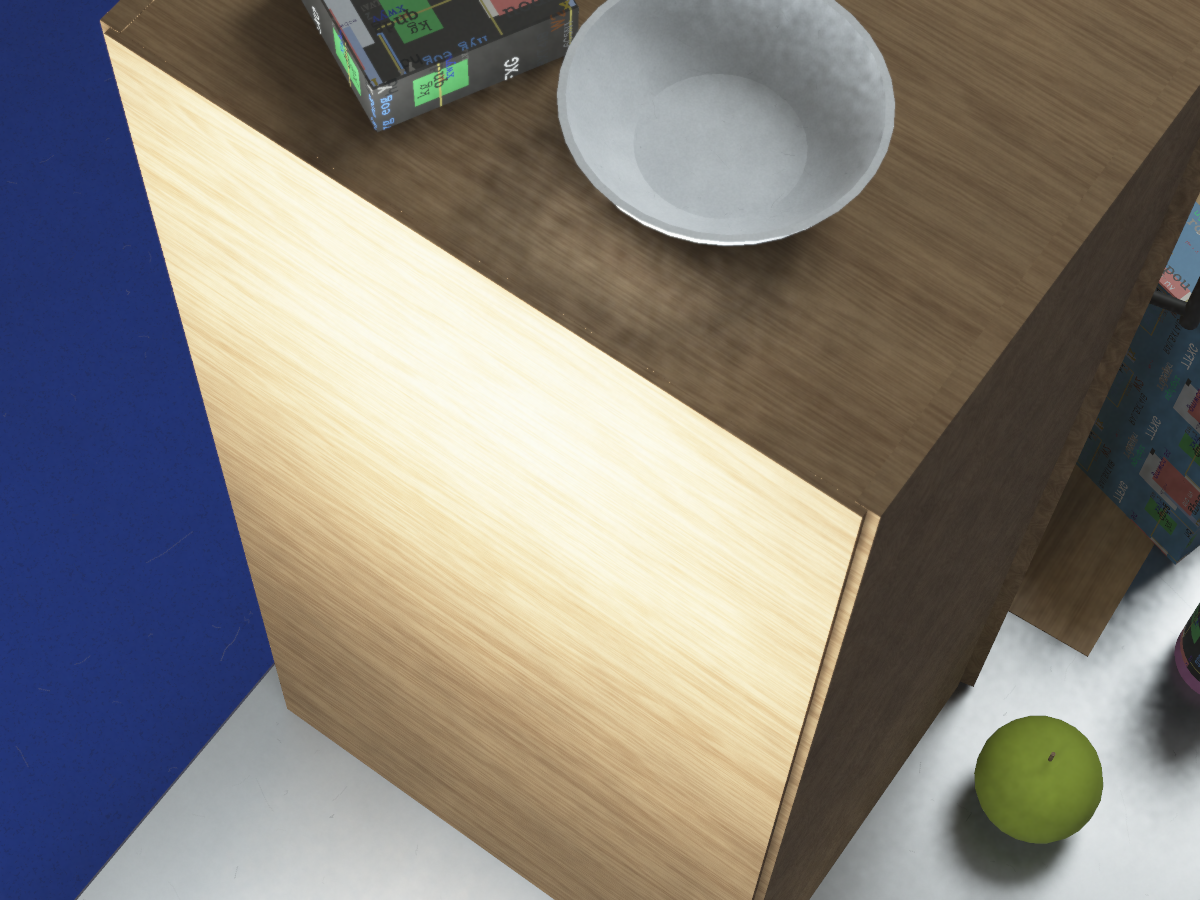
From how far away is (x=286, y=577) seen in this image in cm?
124.2

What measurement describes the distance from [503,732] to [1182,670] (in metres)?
0.504

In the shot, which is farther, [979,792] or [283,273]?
[979,792]

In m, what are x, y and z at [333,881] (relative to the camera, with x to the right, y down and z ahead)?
(-0.162, 0.263, 1.419)

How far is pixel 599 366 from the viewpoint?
2.637 feet

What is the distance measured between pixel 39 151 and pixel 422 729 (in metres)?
1.273

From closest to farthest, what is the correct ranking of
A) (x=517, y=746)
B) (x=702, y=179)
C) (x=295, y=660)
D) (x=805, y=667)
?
(x=702, y=179)
(x=805, y=667)
(x=517, y=746)
(x=295, y=660)

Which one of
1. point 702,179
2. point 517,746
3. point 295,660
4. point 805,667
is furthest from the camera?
point 295,660

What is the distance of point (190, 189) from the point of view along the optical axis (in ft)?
2.990

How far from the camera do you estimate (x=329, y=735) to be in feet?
4.763

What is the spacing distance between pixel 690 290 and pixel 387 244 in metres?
0.113

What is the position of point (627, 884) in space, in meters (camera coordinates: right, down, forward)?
(0.015, 0.240, 1.287)

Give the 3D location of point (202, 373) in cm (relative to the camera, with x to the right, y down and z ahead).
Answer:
(-18.3, -3.5, 107.2)

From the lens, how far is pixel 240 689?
213.0cm

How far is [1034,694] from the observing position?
1485mm

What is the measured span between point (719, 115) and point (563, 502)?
174 millimetres

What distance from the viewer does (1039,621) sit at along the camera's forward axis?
4.941 feet

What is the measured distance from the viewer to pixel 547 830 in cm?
130.4

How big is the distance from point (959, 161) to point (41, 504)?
1.535 metres

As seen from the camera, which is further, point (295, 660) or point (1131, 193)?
point (295, 660)

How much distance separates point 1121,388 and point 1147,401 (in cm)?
2.2

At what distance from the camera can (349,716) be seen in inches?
54.52

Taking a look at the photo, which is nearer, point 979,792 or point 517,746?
point 517,746
